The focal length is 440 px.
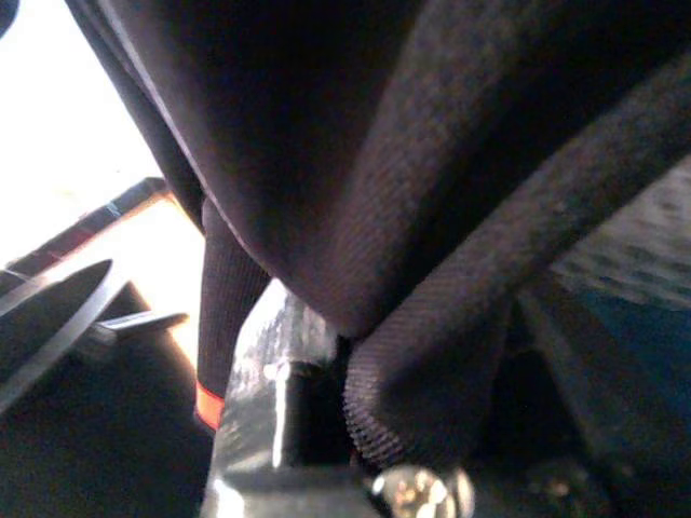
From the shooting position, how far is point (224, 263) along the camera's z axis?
8.9 cm

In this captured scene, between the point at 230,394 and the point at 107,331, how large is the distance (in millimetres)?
251

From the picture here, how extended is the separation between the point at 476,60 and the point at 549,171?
16mm

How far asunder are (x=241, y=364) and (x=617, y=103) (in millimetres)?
58

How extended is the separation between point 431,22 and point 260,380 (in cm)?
5.0

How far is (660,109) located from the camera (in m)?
0.047

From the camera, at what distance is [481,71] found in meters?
0.053

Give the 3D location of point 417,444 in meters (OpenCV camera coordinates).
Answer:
(0.009, 0.024, 0.056)

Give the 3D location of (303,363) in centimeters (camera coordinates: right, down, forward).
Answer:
(-0.5, 1.4, 5.7)

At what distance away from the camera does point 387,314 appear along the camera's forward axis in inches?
2.25

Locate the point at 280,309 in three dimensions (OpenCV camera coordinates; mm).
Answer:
(-10, 8, 64)

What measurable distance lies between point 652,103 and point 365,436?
5.1cm

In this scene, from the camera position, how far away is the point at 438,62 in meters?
0.055

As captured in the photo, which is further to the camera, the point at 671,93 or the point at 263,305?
the point at 263,305

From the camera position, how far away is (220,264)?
9.0 cm

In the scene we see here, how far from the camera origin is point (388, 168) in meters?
0.061

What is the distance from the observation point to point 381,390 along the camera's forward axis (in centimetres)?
5.5

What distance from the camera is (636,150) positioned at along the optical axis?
1.98 inches

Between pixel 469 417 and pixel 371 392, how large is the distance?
0.014 metres
